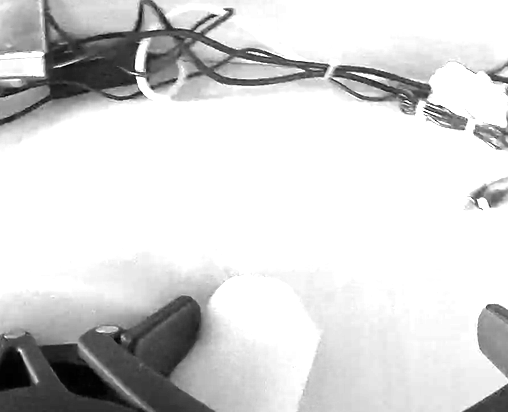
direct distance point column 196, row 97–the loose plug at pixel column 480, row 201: 264 mm
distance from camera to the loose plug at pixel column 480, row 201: 274 mm
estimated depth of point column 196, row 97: 391 mm
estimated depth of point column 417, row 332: 210 mm
